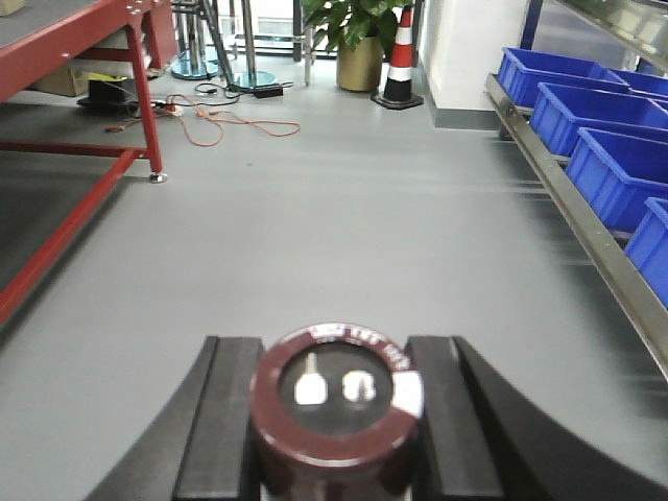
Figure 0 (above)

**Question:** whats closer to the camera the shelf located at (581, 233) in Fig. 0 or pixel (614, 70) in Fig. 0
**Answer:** The shelf located at (581, 233) in Fig. 0.

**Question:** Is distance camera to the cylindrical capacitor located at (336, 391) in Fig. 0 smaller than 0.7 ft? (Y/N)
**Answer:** Y.

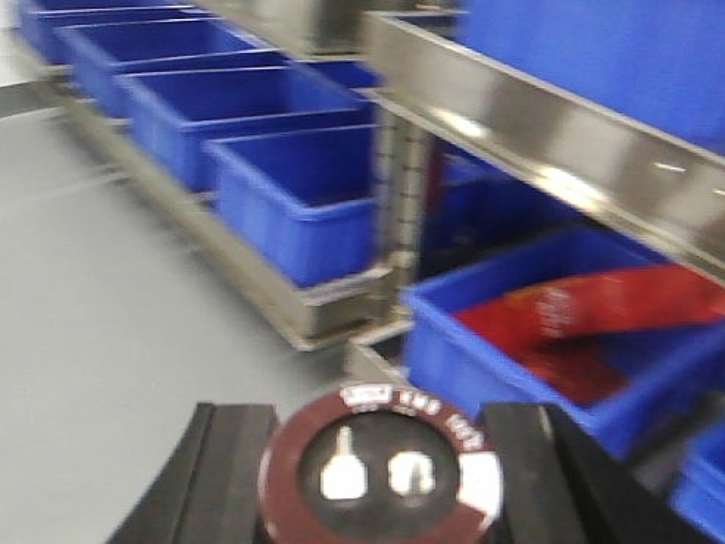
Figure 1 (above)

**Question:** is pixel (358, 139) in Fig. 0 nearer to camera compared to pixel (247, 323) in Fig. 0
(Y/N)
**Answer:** N.

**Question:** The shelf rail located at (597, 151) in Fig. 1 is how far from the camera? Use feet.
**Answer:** Approximately 2.3 ft.

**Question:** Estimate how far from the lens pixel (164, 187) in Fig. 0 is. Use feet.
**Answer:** Approximately 7.2 ft.

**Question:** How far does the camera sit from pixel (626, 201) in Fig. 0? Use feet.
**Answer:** Approximately 4.6 ft.

